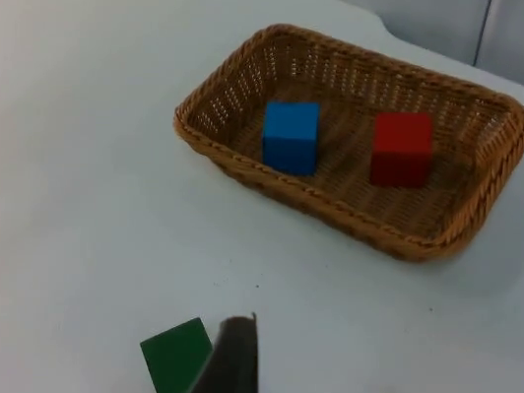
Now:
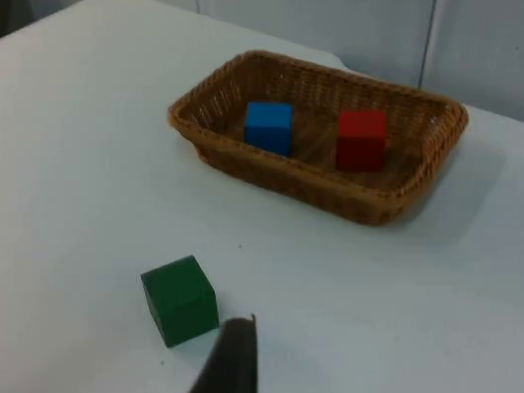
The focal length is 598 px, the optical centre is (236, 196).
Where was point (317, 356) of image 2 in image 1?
out of view
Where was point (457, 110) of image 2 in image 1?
[521, 118]
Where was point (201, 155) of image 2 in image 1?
[214, 163]
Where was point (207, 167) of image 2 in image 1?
[222, 175]
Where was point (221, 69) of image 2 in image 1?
[237, 53]
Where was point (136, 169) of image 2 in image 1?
[142, 177]
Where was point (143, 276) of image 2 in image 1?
[143, 345]
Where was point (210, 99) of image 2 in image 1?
[225, 91]
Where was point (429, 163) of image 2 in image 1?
[483, 196]
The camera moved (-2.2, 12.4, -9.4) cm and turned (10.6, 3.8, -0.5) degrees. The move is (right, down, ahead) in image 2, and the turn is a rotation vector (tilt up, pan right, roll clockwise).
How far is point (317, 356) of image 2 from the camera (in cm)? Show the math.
Match in image 1: out of view, so can't triangulate
Estimated depth ≈ 49.9 cm
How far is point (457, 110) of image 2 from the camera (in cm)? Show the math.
Match in image 1: (521, 118)
Lens distortion: small
With the camera's turn undone = (521, 118) rotated by (-10.6, -3.8, 0.5) degrees = (472, 232)
Shift in y = 232 - 110 = 122 px
Pixels from centre = 232 - 196 = 36 px
Depth = (focal length * move down - pixels from centre * move ahead) / shift = (598 * 12.4 - 36 * (-9.4)) / 122 = (7415.2 - (-338.4)) / 122 = 7753.6 / 122 = 63.6 cm
